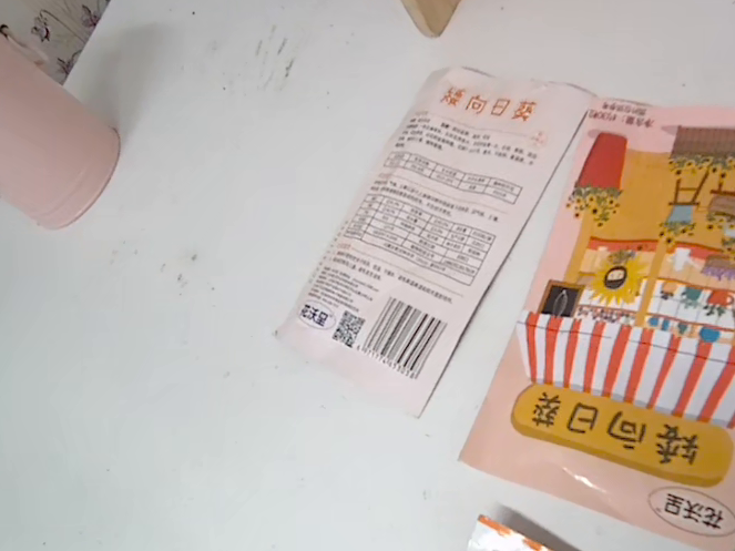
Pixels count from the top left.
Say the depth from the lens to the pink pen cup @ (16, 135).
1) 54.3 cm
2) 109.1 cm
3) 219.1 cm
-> 1) 54.3 cm
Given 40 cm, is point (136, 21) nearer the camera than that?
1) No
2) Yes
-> 1) No
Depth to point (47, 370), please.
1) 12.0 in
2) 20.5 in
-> 2) 20.5 in
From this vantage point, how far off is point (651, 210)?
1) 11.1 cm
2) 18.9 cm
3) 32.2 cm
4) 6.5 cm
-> 3) 32.2 cm
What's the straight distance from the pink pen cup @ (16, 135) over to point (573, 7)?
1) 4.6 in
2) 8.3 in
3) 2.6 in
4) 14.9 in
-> 4) 14.9 in
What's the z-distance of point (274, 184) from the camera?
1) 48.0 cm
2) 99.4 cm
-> 1) 48.0 cm
